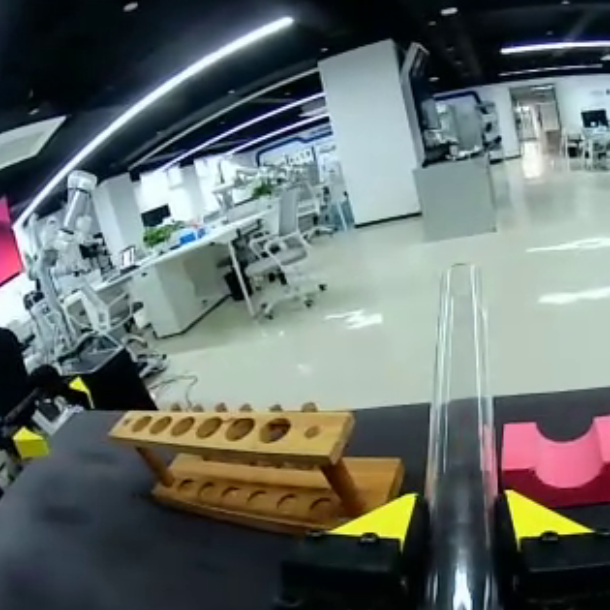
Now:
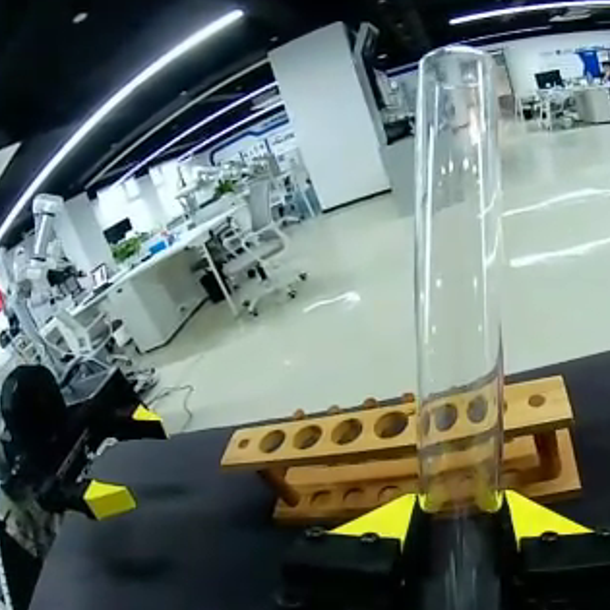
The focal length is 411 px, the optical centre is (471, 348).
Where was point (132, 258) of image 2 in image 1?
[162, 245]
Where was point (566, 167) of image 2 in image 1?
[602, 208]
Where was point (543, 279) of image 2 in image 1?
[553, 319]
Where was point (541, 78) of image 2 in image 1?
[587, 117]
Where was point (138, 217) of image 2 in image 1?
[178, 206]
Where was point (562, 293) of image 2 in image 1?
[570, 334]
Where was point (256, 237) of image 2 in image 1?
[282, 242]
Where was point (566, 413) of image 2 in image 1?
[327, 450]
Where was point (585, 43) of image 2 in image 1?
out of view
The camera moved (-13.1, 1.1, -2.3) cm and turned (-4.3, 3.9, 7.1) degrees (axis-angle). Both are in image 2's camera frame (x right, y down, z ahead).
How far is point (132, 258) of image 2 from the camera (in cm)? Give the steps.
Same point in image 1: (162, 245)
Lens distortion: too large to triangulate
Depth ≈ 289.9 cm
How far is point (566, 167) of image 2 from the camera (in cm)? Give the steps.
Same point in image 1: (602, 208)
Lens distortion: too large to triangulate
Depth ≈ 385.3 cm
